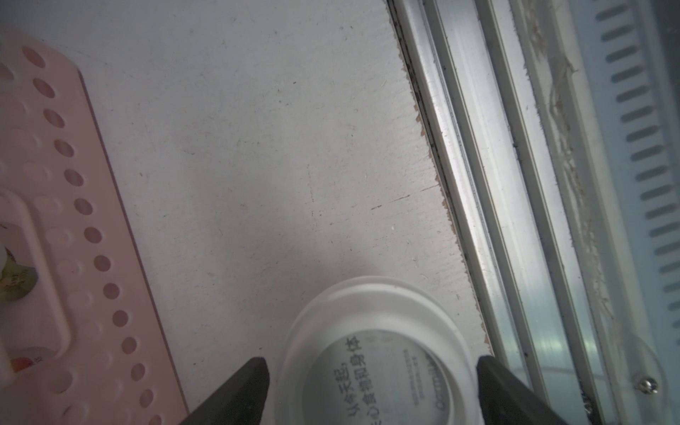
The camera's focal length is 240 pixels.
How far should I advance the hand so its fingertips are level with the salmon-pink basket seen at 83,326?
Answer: about 0.016 meters
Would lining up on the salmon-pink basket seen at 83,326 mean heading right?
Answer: nope
